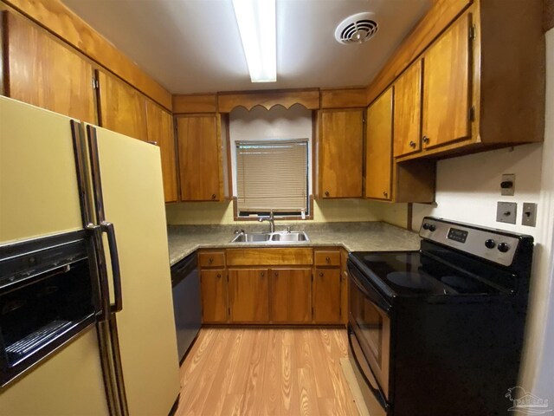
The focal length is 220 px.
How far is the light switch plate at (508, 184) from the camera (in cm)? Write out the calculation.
Edge pixels: (508, 173), (506, 195)
True span ≈ 11.2 cm
Span in pixels = √((508 − 506)² + (195 − 173)²) = 22 px
Distance from the camera = focal length × true span ÷ span in pixels = 220 × 11.2 ÷ 22 = 112.0 cm
